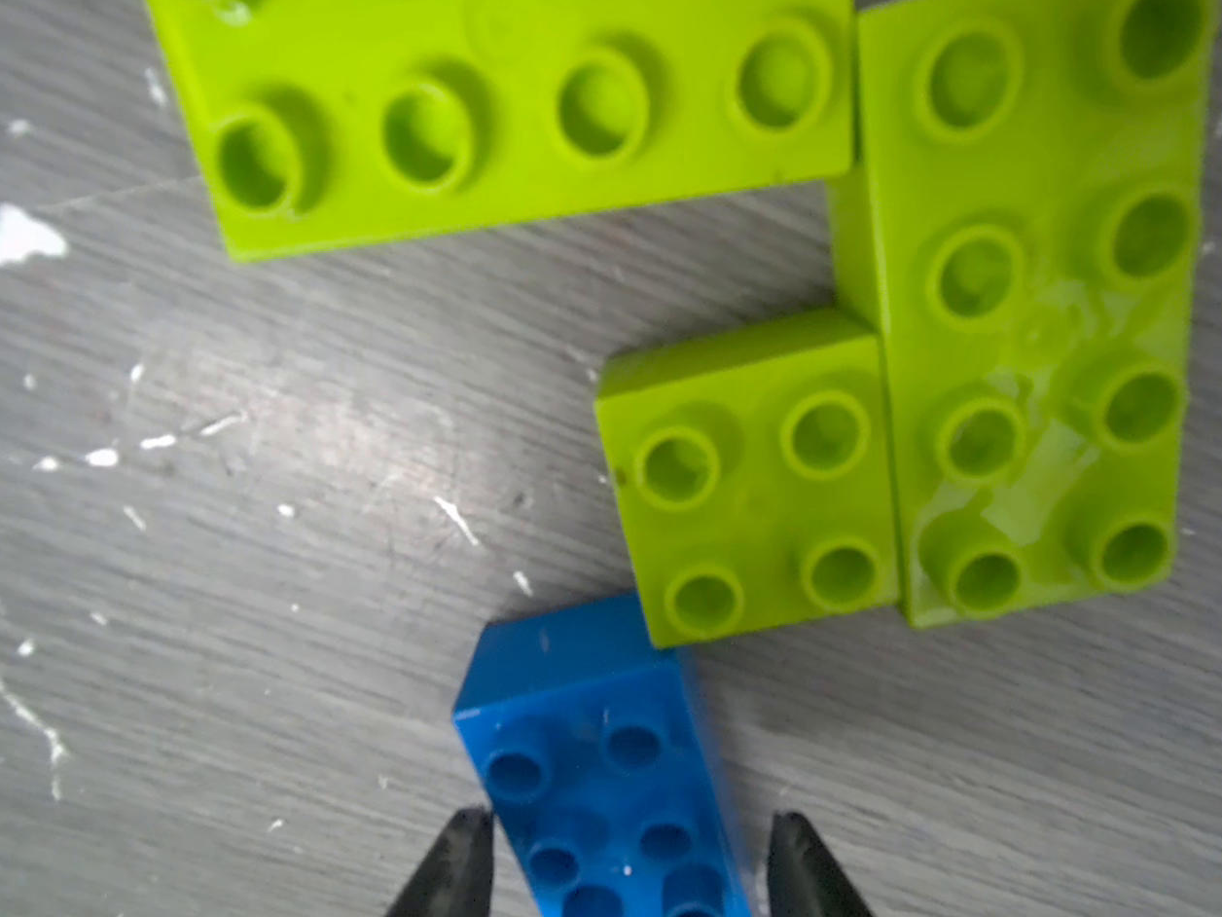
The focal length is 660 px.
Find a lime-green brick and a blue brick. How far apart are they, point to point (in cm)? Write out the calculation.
Lime-green brick: at (447, 54), depth ≈ 5.8 cm
Blue brick: at (583, 726), depth ≈ 8.6 cm
Gap across the image ≈ 6.7 cm
Depth gap = 8.6 − 5.8 = 2.8 cm
Straight-line distance = √(gap across the image² + depth gap²) = √(6.7² + 2.8²) = 7.3 cm
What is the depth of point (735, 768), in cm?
11.2
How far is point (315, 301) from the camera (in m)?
0.085
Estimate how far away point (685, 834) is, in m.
0.093
